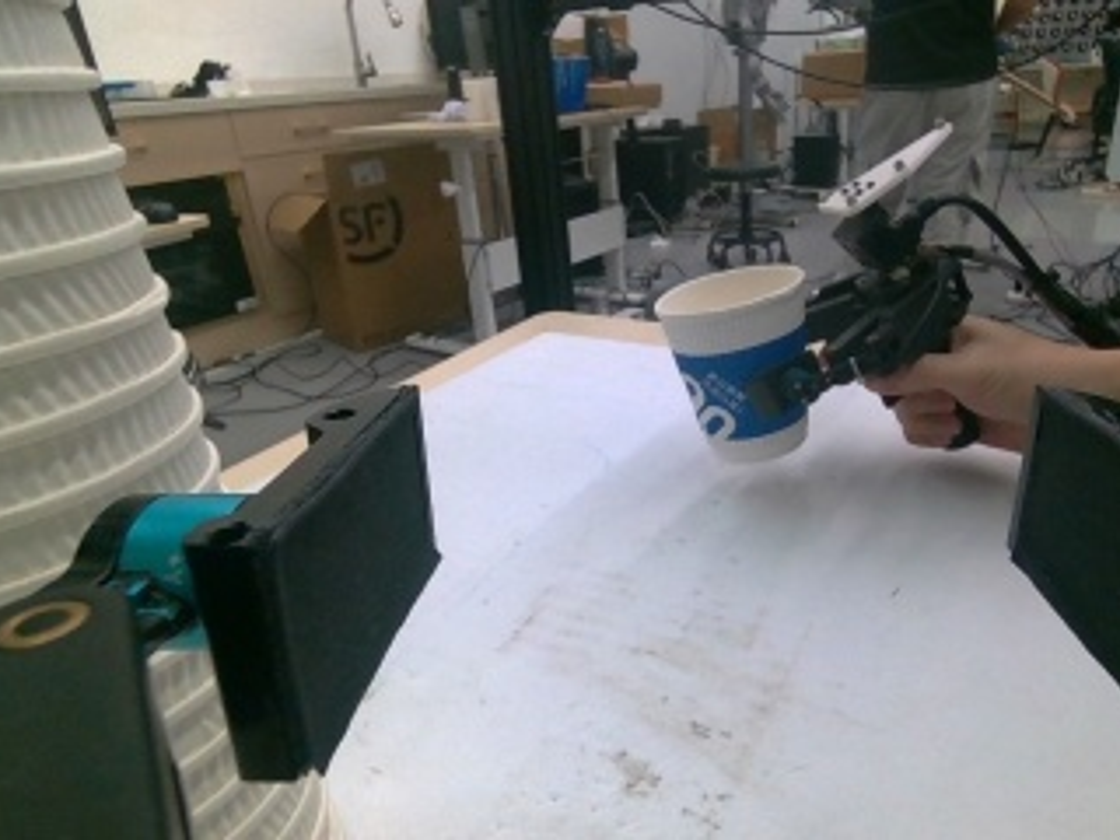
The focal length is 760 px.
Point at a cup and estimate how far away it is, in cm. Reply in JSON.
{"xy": [729, 313], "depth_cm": 38.1}
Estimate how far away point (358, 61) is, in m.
3.224
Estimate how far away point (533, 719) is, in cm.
30.0
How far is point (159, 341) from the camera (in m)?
0.166
